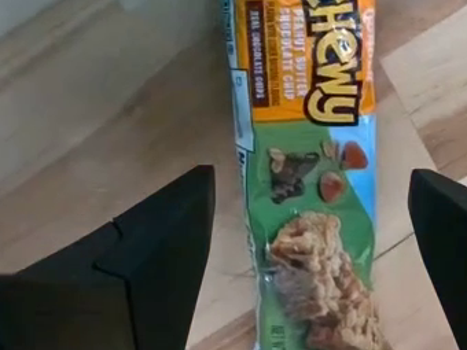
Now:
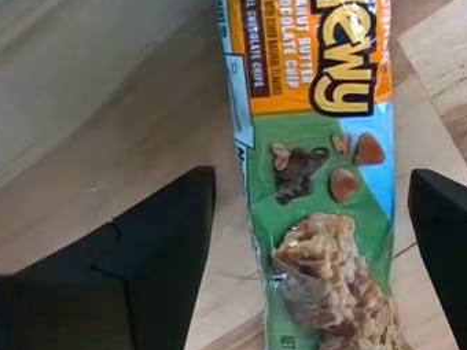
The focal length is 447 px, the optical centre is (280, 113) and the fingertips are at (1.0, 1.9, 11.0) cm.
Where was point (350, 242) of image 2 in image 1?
[336, 239]
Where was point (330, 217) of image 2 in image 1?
[319, 216]
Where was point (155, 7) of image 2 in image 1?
[169, 27]
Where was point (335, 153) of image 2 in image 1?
[325, 158]
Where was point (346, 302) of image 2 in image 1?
[332, 294]
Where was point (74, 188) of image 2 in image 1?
[85, 188]
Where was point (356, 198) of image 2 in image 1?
[342, 199]
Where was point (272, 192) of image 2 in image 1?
[268, 192]
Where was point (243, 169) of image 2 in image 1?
[243, 171]
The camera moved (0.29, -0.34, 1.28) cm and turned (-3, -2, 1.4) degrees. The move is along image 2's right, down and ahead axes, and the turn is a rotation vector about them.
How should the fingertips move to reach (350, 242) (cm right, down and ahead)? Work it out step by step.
Same point in image 1: (336, 239)
Lens distortion: small
Without the rotation = (336, 239) rotated by (3, 2, -1.4) degrees = (354, 213)
Parallax in y = 213 - 242 = -29 px
Pixels from centre = 213 - 113 = 100 px
Depth = (focal length * move down - pixels from centre * move ahead) / parallax = (447 * (-0.34) - 100 * 1.28) / (-29) = (-151.98 - 128) / (-29) = -279.98 / (-29) = 9.7 cm
Right of the camera = (x - centre x) * depth / focal length = (350 - 280) * 9.7 / 447 = 1.5 cm
Down from the camera = (y - centre y) * depth / focal length = (242 - 113) * 9.7 / 447 = 2.8 cm
From the fingertips = (right, down, depth) - fingertips = (1.5, 2.8, 9.7) - (1.0, 1.9, 11.0) = (0.5, 0.9, -1.3) cm
If I closed now, would that point be between the fingertips? yes
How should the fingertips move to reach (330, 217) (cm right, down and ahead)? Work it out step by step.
Same point in image 1: (319, 216)
Lens distortion: small
Without the rotation = (319, 216) rotated by (3, 2, -1.4) degrees = (336, 191)
Parallax in y = 191 - 217 = -26 px
Pixels from centre = 191 - 113 = 78 px
Depth = (focal length * move down - pixels from centre * move ahead) / parallax = (447 * (-0.34) - 78 * 1.28) / (-26) = (-151.98 - 99.84) / (-26) = -251.82 / (-26) = 9.7 cm
Right of the camera = (x - centre x) * depth / focal length = (330 - 280) * 9.7 / 447 = 1.1 cm
Down from the camera = (y - centre y) * depth / focal length = (217 - 113) * 9.7 / 447 = 2.3 cm
From the fingertips = (right, down, depth) - fingertips = (1.1, 2.3, 9.7) - (1.0, 1.9, 11.0) = (0.1, 0.4, -1.3) cm
If I closed now, would that point be between the fingertips? yes
